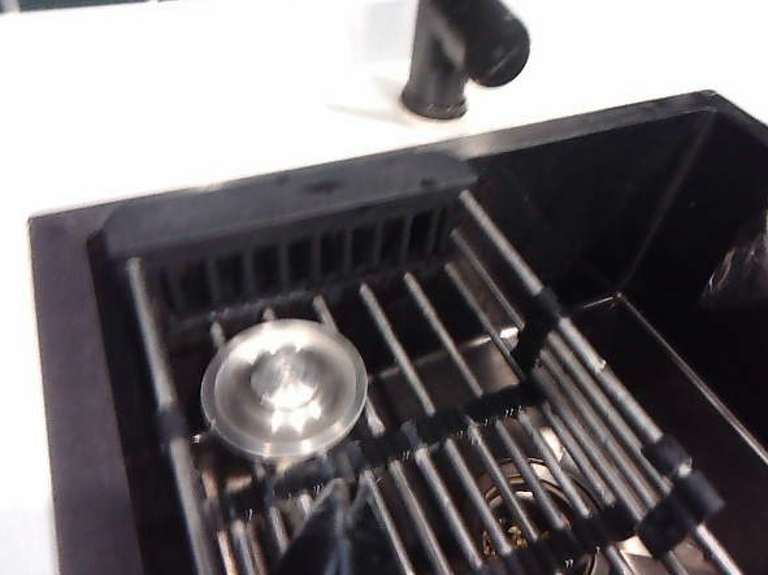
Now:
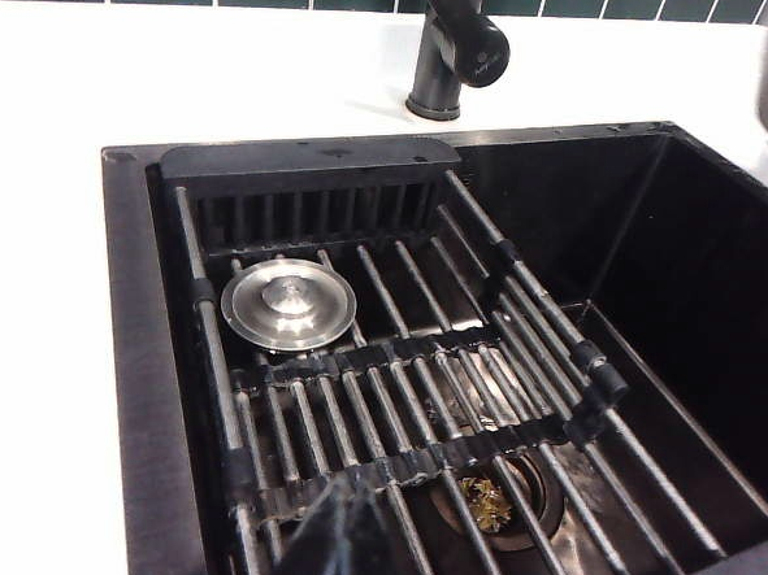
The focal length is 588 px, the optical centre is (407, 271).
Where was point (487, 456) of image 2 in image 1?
[545, 574]
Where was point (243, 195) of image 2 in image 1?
[215, 255]
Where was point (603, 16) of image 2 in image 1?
out of view
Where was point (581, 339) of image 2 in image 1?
[659, 434]
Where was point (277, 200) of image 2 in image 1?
[258, 253]
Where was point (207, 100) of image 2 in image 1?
[159, 123]
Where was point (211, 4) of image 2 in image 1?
[148, 0]
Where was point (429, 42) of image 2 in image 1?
[426, 27]
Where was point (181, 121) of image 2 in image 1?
[128, 158]
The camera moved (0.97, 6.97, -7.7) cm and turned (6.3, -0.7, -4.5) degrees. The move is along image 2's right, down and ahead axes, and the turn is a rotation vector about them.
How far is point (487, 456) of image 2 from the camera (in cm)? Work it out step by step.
Same point in image 1: (545, 574)
Lens distortion: small
With the camera's turn undone = (545, 574) rotated by (-6.3, 0.7, 4.5) degrees = (534, 673)
Shift in y = 673 - 456 = 217 px
Pixels from centre = 673 - 271 = 402 px
Depth = (focal length × move down - pixels from centre × move ahead) / shift = (588 × 6.97 - 402 × (-7.7)) / 217 = (4098.36 - (-3095.4)) / 217 = 7193.76 / 217 = 33.2 cm
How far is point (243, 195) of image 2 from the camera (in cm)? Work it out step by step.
Same point in image 1: (215, 255)
Lens distortion: small
With the camera's turn undone = (215, 255) rotated by (-6.3, 0.7, 4.5) degrees = (222, 305)
Shift in y = 305 - 195 = 110 px
Pixels from centre = 305 - 271 = 34 px
Depth = (focal length × move down - pixels from centre × move ahead) / shift = (588 × 6.97 - 34 × (-7.7)) / 110 = (4098.36 - (-261.8)) / 110 = 4360.16 / 110 = 39.6 cm
